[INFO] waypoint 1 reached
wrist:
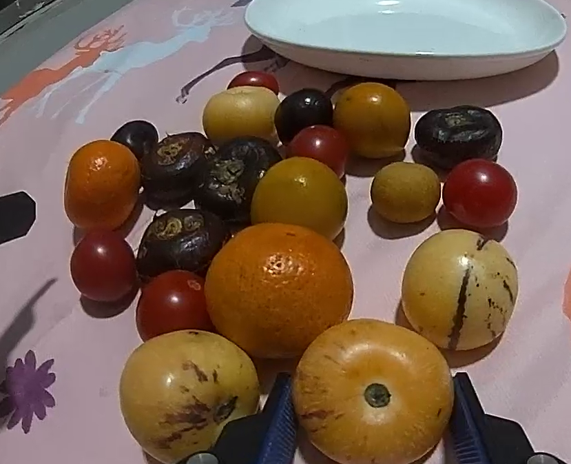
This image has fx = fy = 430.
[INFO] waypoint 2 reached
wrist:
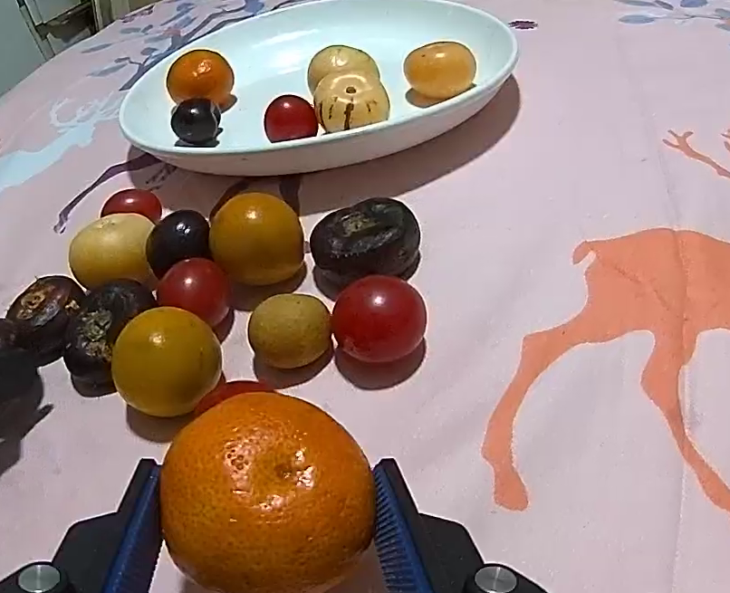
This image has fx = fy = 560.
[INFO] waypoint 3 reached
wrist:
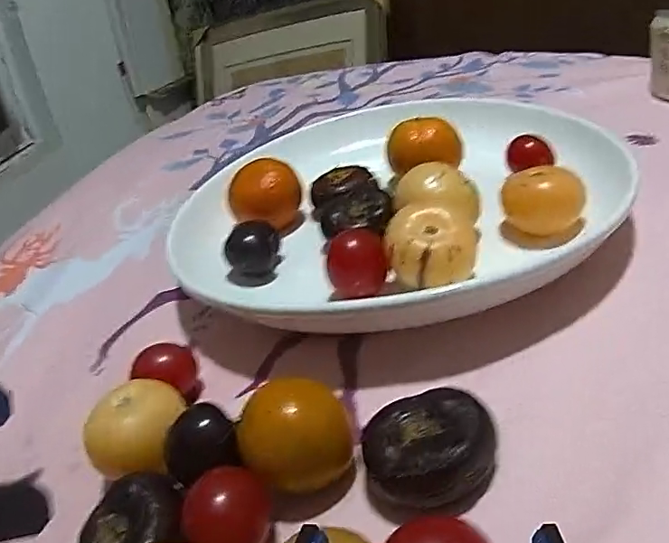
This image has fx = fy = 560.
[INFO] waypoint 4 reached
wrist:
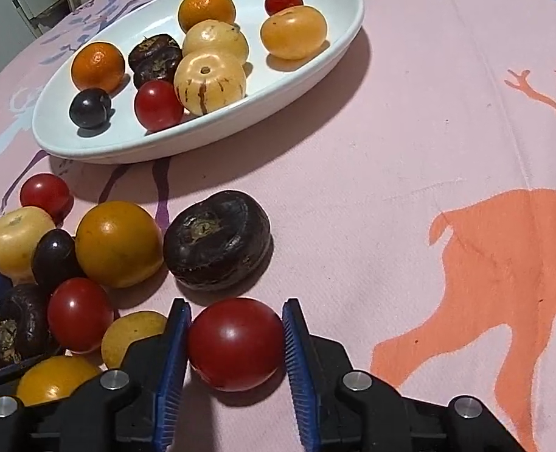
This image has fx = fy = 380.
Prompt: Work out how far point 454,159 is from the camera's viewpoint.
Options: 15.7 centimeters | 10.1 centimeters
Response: 15.7 centimeters

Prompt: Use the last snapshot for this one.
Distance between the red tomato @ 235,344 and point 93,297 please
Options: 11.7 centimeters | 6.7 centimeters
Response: 6.7 centimeters

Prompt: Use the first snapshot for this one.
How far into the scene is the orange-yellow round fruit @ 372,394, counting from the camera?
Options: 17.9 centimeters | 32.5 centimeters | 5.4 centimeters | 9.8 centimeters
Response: 9.8 centimeters

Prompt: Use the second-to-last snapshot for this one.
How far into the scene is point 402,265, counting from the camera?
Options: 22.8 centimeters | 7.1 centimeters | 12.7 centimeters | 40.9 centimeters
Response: 22.8 centimeters

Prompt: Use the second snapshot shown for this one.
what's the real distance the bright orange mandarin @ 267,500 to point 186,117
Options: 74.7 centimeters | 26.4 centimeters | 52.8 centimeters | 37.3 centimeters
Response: 26.4 centimeters

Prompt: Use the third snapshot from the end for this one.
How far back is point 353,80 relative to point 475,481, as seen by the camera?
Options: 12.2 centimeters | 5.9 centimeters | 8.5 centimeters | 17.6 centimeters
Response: 12.2 centimeters

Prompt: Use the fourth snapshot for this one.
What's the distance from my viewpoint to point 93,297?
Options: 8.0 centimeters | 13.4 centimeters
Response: 13.4 centimeters

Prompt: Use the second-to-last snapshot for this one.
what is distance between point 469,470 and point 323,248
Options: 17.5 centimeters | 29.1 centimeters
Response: 17.5 centimeters

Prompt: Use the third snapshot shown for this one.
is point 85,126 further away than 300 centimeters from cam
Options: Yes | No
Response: No

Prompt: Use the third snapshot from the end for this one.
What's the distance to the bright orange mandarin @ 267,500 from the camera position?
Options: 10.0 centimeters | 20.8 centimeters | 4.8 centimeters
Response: 10.0 centimeters

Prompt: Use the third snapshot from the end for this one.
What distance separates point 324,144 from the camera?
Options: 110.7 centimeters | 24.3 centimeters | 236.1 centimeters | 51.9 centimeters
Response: 24.3 centimeters

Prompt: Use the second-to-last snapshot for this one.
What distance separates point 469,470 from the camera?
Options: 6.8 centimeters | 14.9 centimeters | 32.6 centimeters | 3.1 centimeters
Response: 14.9 centimeters

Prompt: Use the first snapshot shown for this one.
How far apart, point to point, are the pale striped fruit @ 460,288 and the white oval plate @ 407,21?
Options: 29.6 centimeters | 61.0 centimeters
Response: 29.6 centimeters

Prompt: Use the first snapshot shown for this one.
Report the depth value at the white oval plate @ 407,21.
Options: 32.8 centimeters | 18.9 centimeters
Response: 32.8 centimeters

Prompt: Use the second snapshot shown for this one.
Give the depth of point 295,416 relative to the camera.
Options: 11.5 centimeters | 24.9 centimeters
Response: 11.5 centimeters

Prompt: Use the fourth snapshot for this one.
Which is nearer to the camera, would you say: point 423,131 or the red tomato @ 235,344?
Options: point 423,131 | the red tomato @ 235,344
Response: the red tomato @ 235,344

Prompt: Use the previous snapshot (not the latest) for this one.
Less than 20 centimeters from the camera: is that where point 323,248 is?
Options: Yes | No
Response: No

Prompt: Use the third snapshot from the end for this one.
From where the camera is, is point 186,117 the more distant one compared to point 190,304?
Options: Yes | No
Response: Yes

